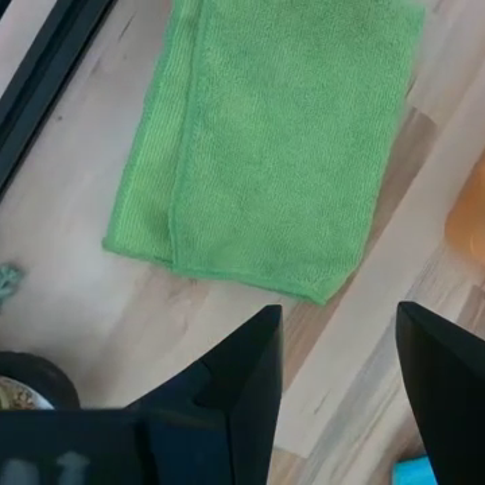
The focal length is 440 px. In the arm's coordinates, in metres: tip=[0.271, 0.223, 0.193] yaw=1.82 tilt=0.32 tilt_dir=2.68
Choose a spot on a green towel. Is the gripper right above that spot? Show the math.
Green towel: at (274, 103)
Where the gripper would land: (256, 249)
Gap right in the picture ≈ 0.013 m
Gap up in the picture ≈ 0.092 m
Picture right, in the arm's axes = (cos(yaw), sin(yaw)) = (cos(1.82), sin(1.82)) = (-0.247, 0.969)
Picture up, in the arm's axes = (-sin(yaw), cos(yaw)) = (-0.969, -0.247)
Move = gap right × picture right + gap up × picture up = 0.013 × (-0.247, 0.969) + 0.092 × (-0.969, -0.247) = (-0.092, -0.010) m
New position = tip + move = (0.271, 0.223) + (-0.092, -0.010) = (0.179, 0.213) m
Length of the move = √((-0.092)² + (-0.010)²) = 0.093 m
Lined up (within 0.02 m)? 0.093 ≥ 0.02, so no
